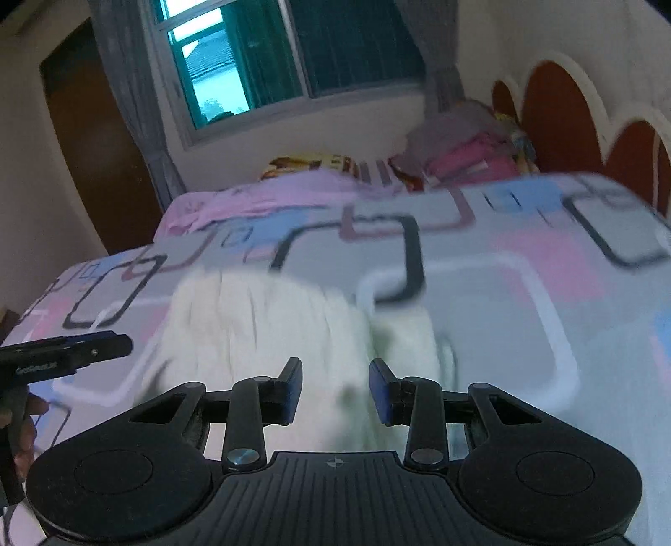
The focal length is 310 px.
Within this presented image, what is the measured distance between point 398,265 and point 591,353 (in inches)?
11.22

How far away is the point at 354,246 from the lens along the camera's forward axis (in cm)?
50.6

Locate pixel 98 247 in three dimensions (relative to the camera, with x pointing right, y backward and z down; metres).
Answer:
(-2.041, -2.188, -0.351)

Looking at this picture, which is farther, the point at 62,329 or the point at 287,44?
the point at 287,44

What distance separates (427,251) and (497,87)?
1.585 m

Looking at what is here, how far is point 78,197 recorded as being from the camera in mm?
1905

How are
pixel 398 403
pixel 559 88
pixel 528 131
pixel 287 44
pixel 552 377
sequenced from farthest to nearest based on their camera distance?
1. pixel 287 44
2. pixel 528 131
3. pixel 559 88
4. pixel 552 377
5. pixel 398 403

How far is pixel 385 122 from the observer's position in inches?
65.28

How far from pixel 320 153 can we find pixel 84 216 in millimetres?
2070

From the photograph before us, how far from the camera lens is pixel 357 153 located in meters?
1.775

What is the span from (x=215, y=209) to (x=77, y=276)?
1.684 ft

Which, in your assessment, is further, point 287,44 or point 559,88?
point 287,44

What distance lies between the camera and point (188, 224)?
0.845 m

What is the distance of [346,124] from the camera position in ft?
5.518

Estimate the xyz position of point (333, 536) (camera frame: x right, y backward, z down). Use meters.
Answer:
(0.001, -0.037, 0.038)

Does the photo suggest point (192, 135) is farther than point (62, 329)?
Yes

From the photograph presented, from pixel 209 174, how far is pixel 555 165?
6.481 feet

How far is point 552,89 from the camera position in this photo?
821 mm

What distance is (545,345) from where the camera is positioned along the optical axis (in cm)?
26.5

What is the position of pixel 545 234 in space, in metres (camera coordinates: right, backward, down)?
(0.342, -0.403, -0.083)

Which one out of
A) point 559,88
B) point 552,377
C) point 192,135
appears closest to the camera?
point 552,377

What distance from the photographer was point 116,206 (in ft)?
6.403

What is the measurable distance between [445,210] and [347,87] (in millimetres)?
1482
